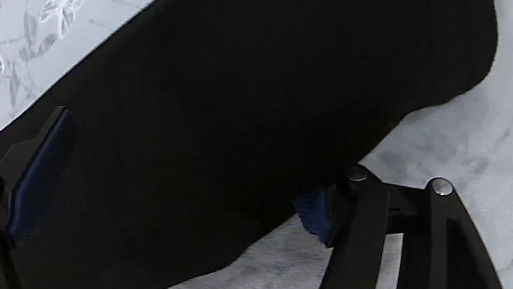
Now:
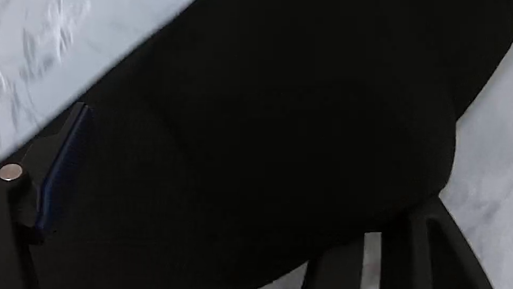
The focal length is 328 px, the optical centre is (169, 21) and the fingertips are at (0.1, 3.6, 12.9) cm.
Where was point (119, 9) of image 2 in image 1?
out of view
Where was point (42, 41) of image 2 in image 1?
[44, 21]
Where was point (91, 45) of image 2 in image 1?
[92, 21]
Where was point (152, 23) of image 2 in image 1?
out of view
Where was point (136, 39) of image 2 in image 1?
[134, 13]
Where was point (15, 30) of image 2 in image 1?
[16, 14]
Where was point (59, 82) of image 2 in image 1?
[59, 58]
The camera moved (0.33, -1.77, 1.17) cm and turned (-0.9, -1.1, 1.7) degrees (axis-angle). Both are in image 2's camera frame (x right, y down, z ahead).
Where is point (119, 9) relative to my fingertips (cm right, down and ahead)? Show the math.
In image 1: out of view, so can't triangulate
Estimated depth ≈ 21.2 cm
Right of the camera = (x − centre x) × depth / focal length = (119 − 169) × 21.2 / 328 = -3.2 cm
Down from the camera = (y − centre y) × depth / focal length = (9 − 21) × 21.2 / 328 = -0.8 cm
Offset = (right, down, depth) − fingertips = (-3.2, -0.8, 21.2) − (0.1, 3.6, 12.9) = (-3.3, -4.4, 8.3) cm
If I closed now, would that point be between the fingertips? no
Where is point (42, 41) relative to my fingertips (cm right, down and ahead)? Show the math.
In image 1: (44, 21)
Lens distortion: small
Without the rotation = (44, 21) rotated by (0.9, 1.1, -1.7) degrees = (51, 19)
Disparity in y = 19 − 41 = -22 px
Pixels from centre = 19 − 21 = -2 px
Depth = (focal length × move down − pixels from centre × move ahead) / disparity = (328 × (-1.77) − (-2) × 1.17) / (-22) = (-580.56 − (-2.34)) / (-22) = -578.22 / (-22) = 26.3 cm
Right of the camera ≈ -10.8 cm
Down from the camera ≈ 1.7 cm
Offset = (right, down, depth) − fingertips = (-10.8, 1.7, 26.3) − (0.1, 3.6, 12.9) = (-10.9, -1.9, 13.4) cm
If I closed now, would that point be between the fingertips? no
